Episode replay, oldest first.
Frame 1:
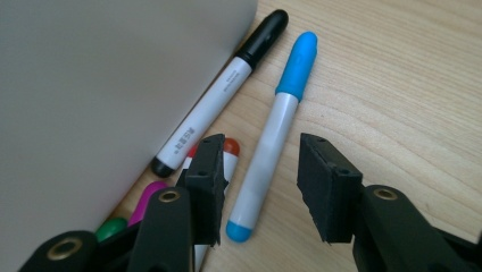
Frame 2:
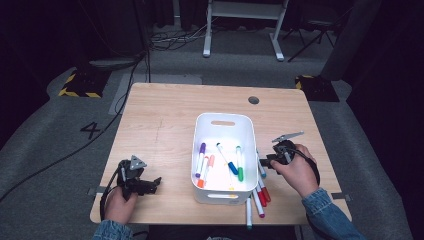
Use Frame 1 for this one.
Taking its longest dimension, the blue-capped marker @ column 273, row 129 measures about 13.1 cm.
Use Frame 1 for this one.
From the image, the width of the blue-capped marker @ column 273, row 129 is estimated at 1.3 cm.
